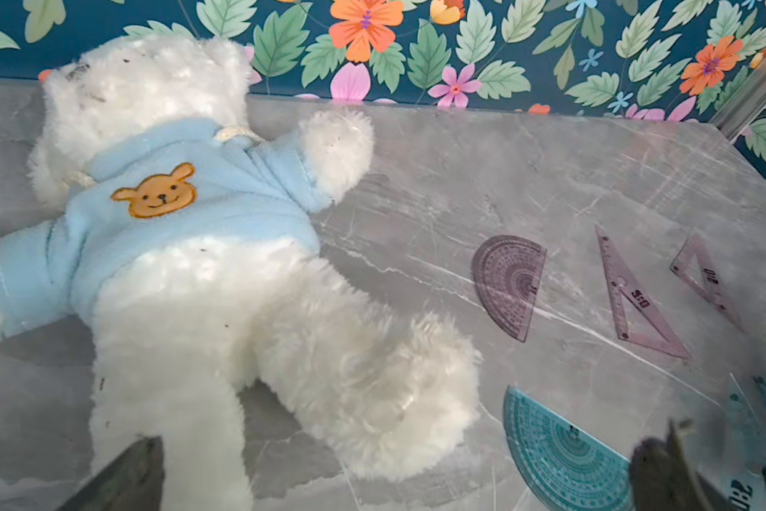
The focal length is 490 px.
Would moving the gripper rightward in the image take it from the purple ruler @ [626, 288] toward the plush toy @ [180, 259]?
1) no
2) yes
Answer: 1) no
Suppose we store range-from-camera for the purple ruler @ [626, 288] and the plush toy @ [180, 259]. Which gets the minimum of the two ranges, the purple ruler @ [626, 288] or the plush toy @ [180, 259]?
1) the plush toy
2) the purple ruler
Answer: 1) the plush toy
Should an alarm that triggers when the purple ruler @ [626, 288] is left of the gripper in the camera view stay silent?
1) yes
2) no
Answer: 1) yes
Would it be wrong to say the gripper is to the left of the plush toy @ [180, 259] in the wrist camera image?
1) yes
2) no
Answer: 1) yes
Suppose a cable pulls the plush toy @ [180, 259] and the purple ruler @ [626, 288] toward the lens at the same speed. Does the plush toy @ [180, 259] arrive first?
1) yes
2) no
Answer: 1) yes
